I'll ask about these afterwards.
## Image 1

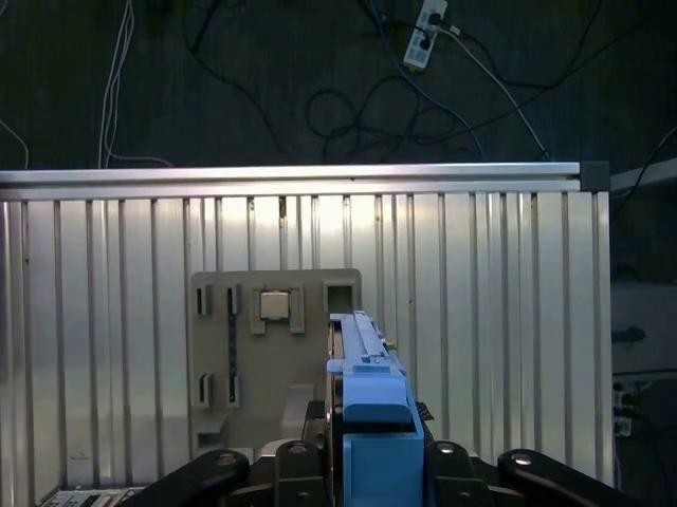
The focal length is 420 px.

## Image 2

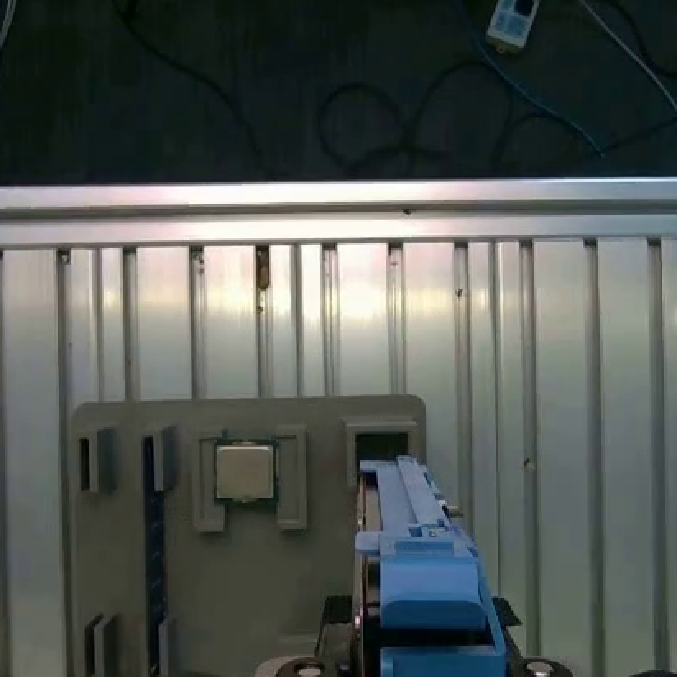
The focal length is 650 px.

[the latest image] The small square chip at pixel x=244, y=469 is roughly three centimetres across.
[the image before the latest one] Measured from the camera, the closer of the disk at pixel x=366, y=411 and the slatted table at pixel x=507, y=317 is the disk.
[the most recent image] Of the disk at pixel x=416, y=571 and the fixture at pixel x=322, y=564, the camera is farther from the fixture.
